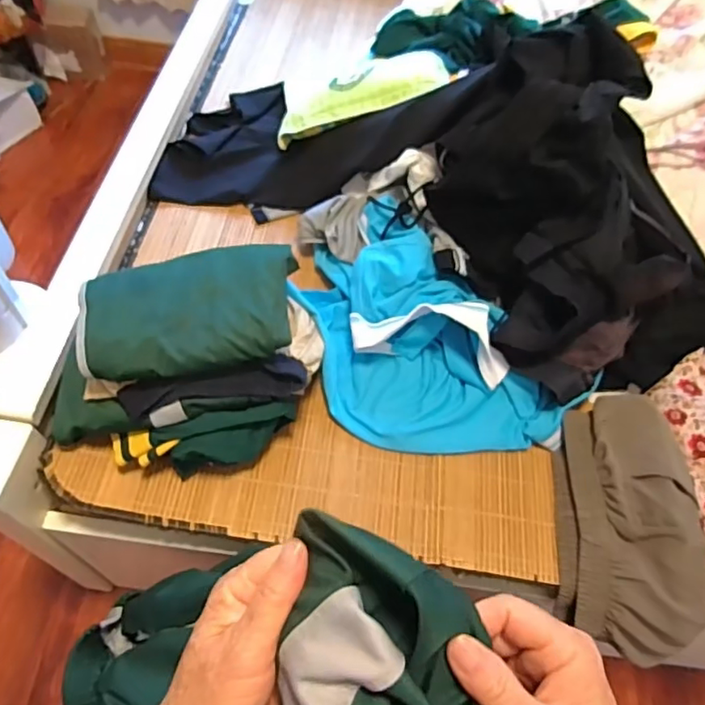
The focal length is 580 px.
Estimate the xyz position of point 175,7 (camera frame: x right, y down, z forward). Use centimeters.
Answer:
(-46.8, -91.3, 152.7)

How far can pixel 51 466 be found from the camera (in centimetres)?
68.5

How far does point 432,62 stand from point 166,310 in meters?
0.553

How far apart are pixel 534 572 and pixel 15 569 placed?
33.80 inches

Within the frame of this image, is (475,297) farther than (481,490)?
Yes

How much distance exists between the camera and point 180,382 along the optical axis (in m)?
0.663

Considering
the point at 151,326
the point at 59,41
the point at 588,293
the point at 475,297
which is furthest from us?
the point at 59,41

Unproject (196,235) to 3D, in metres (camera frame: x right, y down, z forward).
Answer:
(-0.247, -0.185, 0.914)

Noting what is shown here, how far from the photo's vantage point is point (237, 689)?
0.904 ft

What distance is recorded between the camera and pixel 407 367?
2.679 ft

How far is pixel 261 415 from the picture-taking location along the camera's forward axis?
691 millimetres

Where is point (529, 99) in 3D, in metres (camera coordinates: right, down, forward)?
(0.195, -0.280, 0.638)

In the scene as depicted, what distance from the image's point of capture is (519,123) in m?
0.645

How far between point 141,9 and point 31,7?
27.5 cm

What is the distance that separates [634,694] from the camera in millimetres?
1009

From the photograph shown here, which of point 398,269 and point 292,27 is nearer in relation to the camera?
point 398,269

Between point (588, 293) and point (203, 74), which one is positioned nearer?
point (588, 293)

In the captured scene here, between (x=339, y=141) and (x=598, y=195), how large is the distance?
39.8cm

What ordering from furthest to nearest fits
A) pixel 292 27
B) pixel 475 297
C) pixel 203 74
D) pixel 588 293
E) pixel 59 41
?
1. pixel 59 41
2. pixel 292 27
3. pixel 203 74
4. pixel 475 297
5. pixel 588 293

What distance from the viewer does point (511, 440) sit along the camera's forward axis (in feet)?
2.539

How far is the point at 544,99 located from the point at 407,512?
1.674 feet

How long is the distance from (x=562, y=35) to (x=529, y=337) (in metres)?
0.355

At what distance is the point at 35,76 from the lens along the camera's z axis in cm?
161.8
